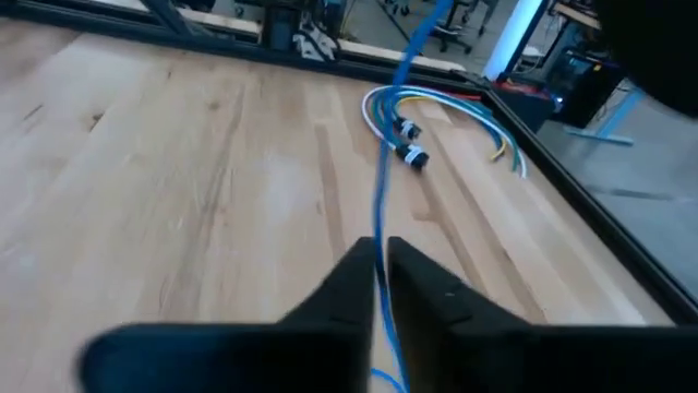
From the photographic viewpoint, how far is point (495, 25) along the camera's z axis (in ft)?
14.59

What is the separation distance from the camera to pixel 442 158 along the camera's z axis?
0.45 m

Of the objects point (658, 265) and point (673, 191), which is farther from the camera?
point (673, 191)

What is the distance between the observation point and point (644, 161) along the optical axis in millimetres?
2687

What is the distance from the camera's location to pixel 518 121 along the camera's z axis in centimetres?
55.3

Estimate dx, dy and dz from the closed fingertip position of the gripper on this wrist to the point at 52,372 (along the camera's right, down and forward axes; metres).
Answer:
(-0.167, 0.076, 0.075)

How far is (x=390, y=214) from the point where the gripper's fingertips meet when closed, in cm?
23.8

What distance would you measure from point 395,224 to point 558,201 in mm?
244

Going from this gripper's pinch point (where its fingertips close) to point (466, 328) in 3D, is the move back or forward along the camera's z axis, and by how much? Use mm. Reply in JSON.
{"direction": "back", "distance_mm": 53}

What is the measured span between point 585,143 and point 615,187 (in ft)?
1.82

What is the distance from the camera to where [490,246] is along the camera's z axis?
34.5cm

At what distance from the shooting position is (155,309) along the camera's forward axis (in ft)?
0.73

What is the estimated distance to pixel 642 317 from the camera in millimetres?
321

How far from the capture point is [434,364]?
0.06m

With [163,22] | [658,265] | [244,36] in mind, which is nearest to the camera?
[658,265]

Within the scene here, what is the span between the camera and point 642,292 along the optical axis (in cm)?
34.7

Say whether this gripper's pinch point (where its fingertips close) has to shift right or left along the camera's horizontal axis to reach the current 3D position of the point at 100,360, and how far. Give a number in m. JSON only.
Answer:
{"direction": "left", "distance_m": 0.034}

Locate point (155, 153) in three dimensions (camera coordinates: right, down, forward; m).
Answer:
(-0.183, -0.038, 0.330)

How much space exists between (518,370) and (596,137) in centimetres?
341.6

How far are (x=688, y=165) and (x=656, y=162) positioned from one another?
0.36 metres

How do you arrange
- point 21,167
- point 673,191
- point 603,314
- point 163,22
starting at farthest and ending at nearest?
point 673,191, point 163,22, point 603,314, point 21,167

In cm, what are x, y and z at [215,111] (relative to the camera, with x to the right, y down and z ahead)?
(-15.5, -9.5, 40.7)

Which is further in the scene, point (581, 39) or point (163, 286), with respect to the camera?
point (581, 39)

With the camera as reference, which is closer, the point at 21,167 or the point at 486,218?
the point at 21,167

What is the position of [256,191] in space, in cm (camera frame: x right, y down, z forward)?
(-8.5, -0.2, 32.4)

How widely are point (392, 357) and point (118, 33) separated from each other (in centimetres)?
54.6

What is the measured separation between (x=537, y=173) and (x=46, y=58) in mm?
632
